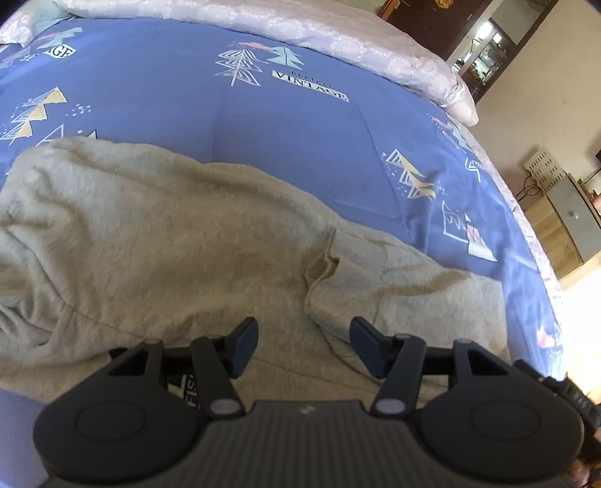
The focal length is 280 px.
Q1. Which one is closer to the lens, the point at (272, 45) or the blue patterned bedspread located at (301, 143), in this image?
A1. The blue patterned bedspread located at (301, 143)

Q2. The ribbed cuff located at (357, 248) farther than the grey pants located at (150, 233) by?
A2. 4.7 centimetres

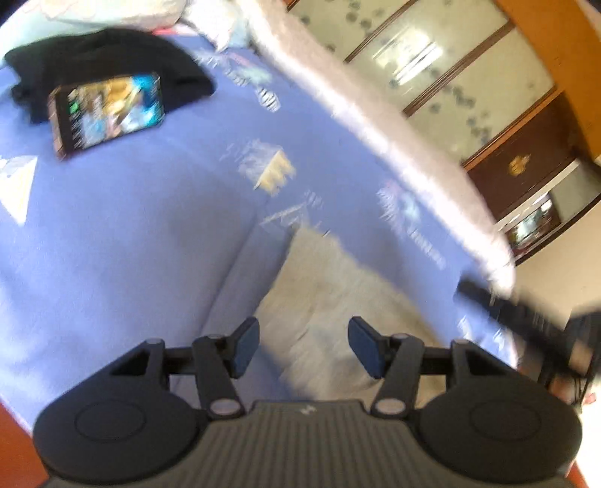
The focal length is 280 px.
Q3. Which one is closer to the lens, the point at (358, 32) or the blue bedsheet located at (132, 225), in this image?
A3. The blue bedsheet located at (132, 225)

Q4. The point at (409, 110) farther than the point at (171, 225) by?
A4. 165.9 centimetres

